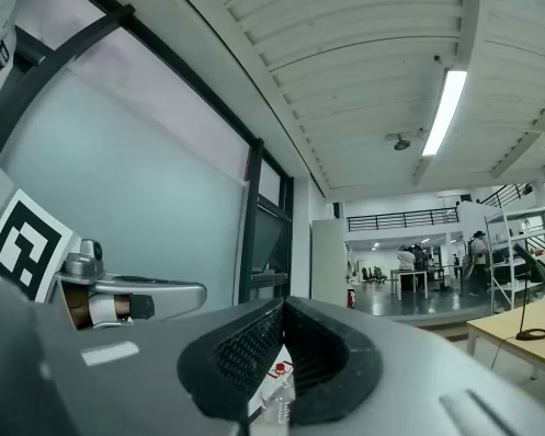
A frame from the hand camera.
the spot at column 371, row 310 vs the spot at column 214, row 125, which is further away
the spot at column 371, row 310
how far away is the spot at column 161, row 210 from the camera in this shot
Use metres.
approximately 0.90 metres
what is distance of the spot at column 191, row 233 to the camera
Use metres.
approximately 1.08 metres
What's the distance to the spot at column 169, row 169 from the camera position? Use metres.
approximately 0.95 metres
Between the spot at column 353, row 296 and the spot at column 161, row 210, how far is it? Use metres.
approximately 3.55 metres
